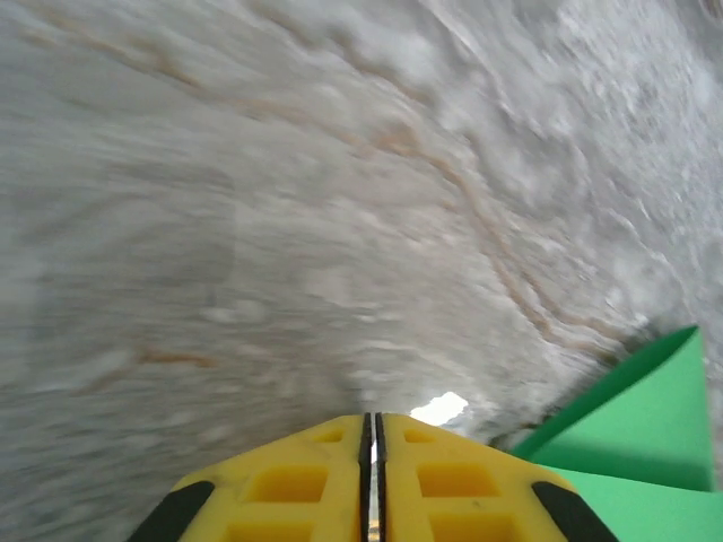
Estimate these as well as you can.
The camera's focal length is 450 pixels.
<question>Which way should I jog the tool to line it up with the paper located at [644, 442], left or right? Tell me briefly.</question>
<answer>Confirmed: right.</answer>
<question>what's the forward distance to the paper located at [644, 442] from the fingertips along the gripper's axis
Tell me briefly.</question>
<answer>Looks like 2.9 centimeters.</answer>
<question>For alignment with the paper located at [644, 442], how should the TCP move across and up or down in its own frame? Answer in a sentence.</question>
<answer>Move the gripper 8.1 centimeters right and 3.1 centimeters down.</answer>
